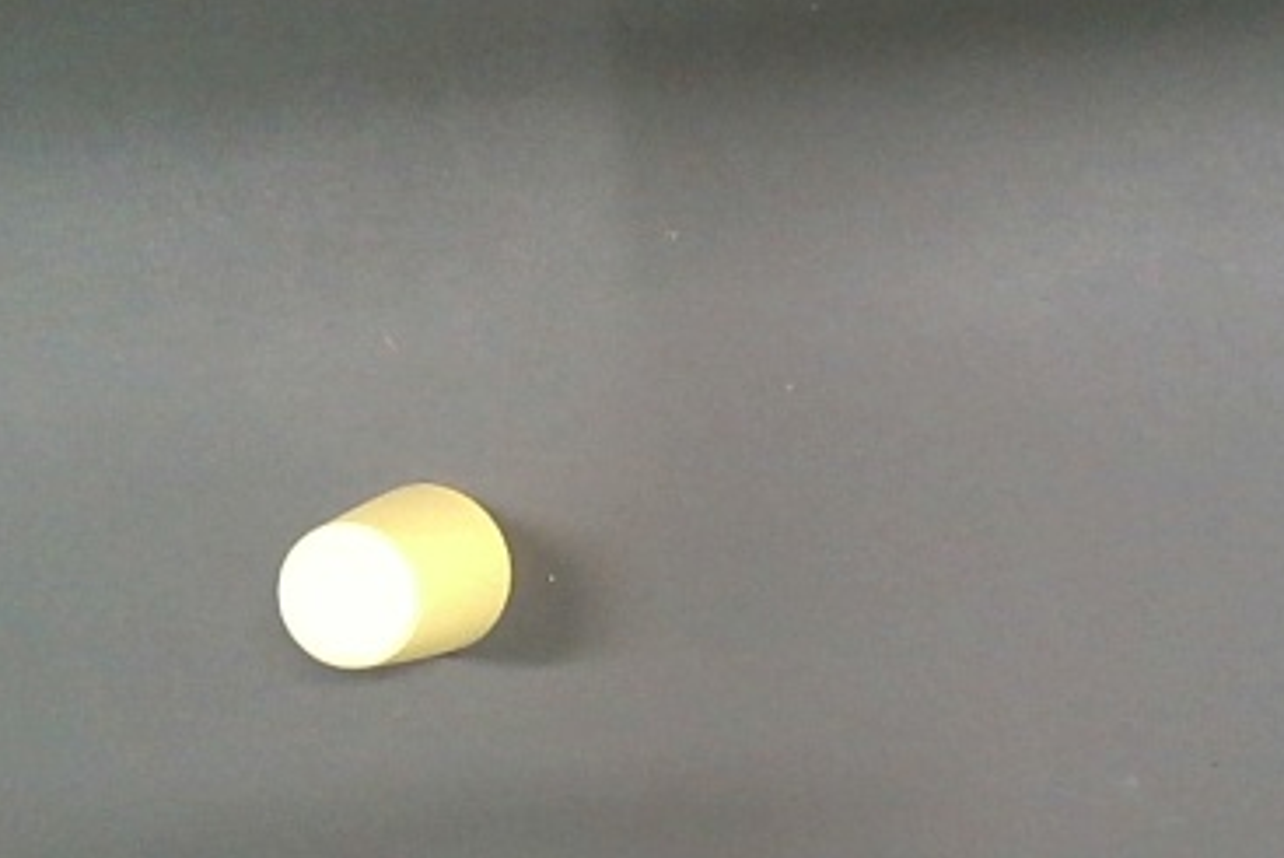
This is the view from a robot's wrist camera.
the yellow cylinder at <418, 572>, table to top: 8.4 cm
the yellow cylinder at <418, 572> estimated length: 9.9 cm
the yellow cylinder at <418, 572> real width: 6.5 cm
